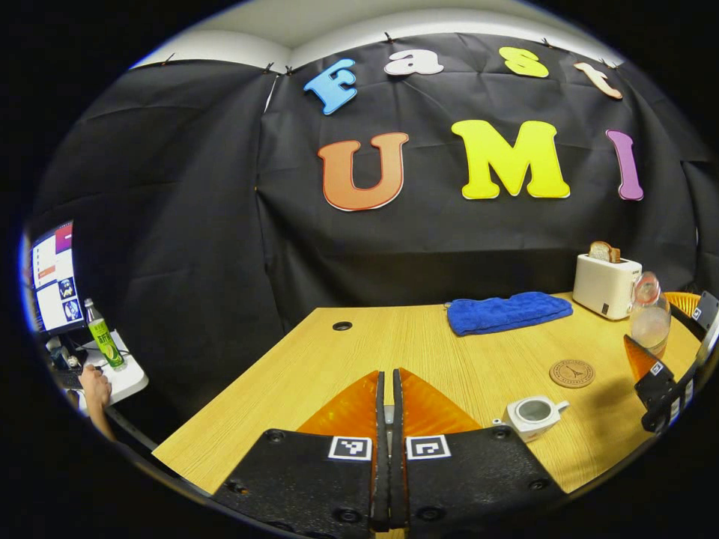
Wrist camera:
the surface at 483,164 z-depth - 56.9 cm.
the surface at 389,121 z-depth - 66.8 cm.
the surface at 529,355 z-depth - 35.1 cm.
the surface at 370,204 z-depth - 71.6 cm.
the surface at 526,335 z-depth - 43.0 cm.
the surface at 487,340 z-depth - 44.9 cm.
